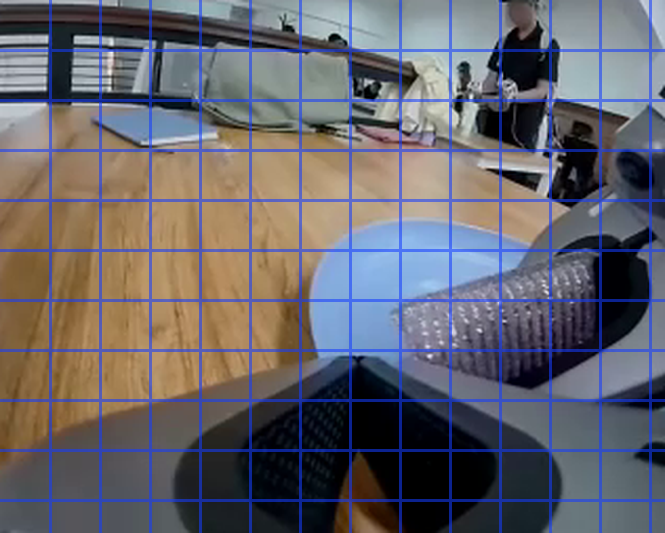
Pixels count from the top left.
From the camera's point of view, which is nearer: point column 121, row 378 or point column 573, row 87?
point column 121, row 378

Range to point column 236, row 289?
20.6 cm

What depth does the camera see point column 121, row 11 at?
54.1 cm

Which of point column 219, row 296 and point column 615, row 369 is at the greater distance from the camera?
point column 219, row 296

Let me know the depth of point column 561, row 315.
11.1 cm

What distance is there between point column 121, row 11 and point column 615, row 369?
100.1 cm

